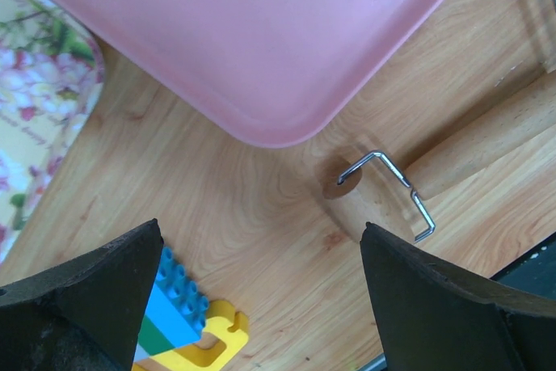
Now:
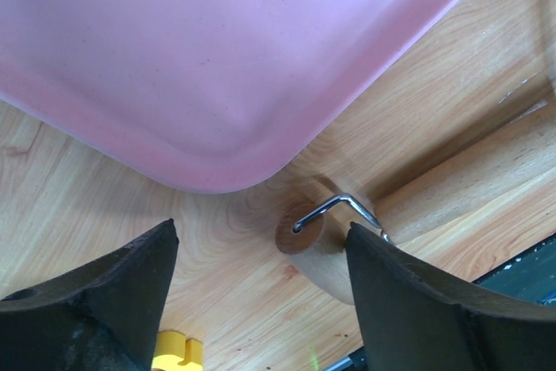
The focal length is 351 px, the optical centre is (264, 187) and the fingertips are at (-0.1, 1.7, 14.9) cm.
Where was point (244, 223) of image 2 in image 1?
[292, 188]
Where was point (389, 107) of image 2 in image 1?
[404, 88]
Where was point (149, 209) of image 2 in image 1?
[219, 170]
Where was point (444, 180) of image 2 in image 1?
[458, 140]
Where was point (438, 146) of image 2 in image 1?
[448, 124]
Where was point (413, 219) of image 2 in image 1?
[436, 172]
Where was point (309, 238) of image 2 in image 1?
[350, 186]
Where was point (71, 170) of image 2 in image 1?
[168, 133]
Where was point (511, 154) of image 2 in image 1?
[512, 114]
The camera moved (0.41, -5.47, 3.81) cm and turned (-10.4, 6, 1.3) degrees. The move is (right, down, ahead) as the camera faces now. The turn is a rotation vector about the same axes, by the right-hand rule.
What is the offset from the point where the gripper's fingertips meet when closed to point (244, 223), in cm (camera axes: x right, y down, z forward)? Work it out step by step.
Same point in image 1: (292, 188)
Lens distortion: small
With the camera's turn undone = (292, 188) rotated by (10.4, -6, -1.3) degrees = (255, 123)
Shift in y = 123 - 223 = -100 px
Pixels from centre = 123 - 187 = -64 px
Depth = (focal length · move down - pixels from centre · move ahead) / shift = (351 · (-5.47) - (-64) · 3.81) / (-100) = (-1919.97 - (-243.84)) / (-100) = -1676.13 / (-100) = 16.8 cm
Right of the camera = (x - centre x) · depth / focal length = (244 - 264) · 16.8 / 351 = -1.0 cm
Down from the camera = (y - centre y) · depth / focal length = (223 - 187) · 16.8 / 351 = 1.7 cm
From the fingertips = (right, down, depth) - fingertips = (-1.0, 1.7, 16.8) - (-0.1, 1.7, 14.9) = (-0.9, 0.0, 1.9) cm
Between the fingers? maybe
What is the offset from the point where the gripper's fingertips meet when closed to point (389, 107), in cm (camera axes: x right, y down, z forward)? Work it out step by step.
Same point in image 1: (404, 88)
Lens distortion: small
With the camera's turn undone = (404, 88) rotated by (10.4, -6, -1.3) degrees = (368, 17)
Shift in y = 17 - 107 = -90 px
Pixels from centre = 17 - 187 = -170 px
Depth = (focal length · move down - pixels from centre · move ahead) / shift = (351 · (-5.47) - (-170) · 3.81) / (-90) = (-1919.97 - (-647.7)) / (-90) = -1272.27 / (-90) = 14.1 cm
Right of the camera = (x - centre x) · depth / focal length = (389 - 264) · 14.1 / 351 = 5.0 cm
Down from the camera = (y - centre y) · depth / focal length = (107 - 187) · 14.1 / 351 = -3.2 cm
From the fingertips = (right, down, depth) - fingertips = (5.0, -3.2, 14.1) - (-0.1, 1.7, 14.9) = (5.1, -4.9, -0.8) cm
Between the fingers? no
